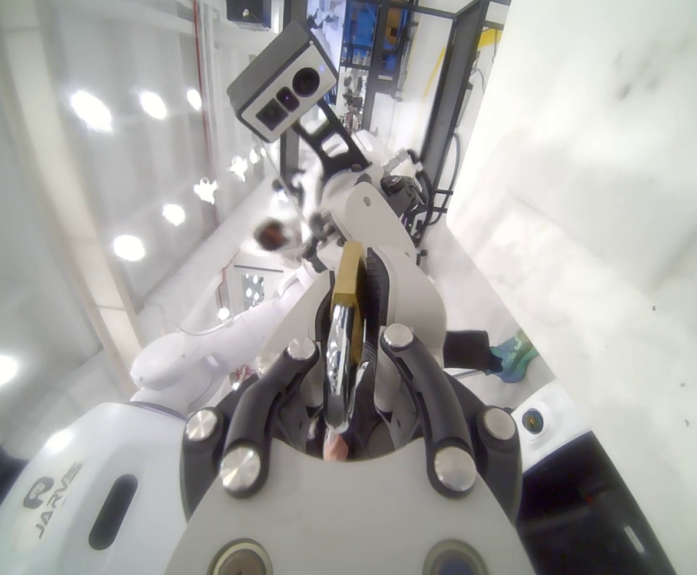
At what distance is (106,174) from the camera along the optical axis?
3102mm

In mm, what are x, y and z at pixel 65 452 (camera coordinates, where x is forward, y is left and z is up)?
(292, 312, -182)

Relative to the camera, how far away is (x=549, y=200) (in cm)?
27.1

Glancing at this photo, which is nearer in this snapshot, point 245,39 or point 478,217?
point 478,217

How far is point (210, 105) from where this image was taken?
4335mm

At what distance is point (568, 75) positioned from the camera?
24.9cm

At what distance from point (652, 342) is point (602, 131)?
0.172m

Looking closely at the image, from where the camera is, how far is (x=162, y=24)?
11.047 feet

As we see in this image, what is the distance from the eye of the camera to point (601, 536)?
46.2 cm

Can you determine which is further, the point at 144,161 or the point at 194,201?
the point at 194,201

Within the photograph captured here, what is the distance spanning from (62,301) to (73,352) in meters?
0.626

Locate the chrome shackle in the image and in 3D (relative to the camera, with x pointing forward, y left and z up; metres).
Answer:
(337, 354), at (0.091, 0.004, -0.022)

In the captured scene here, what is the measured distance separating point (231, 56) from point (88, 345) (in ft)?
15.187

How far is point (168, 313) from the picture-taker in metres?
4.049

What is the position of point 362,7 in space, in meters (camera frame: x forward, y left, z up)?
(2.945, -0.147, 3.166)

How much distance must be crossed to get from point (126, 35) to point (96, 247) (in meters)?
2.572

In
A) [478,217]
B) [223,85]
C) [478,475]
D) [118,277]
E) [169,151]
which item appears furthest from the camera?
[223,85]

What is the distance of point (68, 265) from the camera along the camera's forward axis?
106.52 inches
